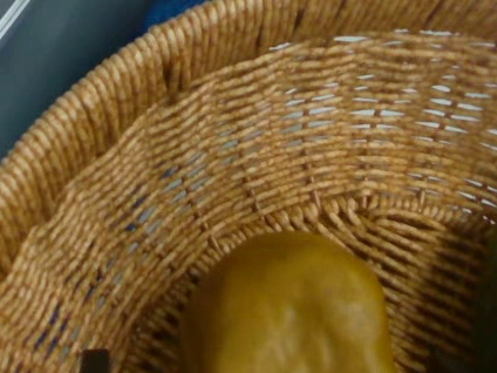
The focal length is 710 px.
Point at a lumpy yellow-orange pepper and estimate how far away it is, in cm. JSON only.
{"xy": [292, 367], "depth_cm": 17.8}
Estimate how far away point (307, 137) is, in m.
0.23
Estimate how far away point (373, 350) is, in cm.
17.8
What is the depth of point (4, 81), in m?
0.43
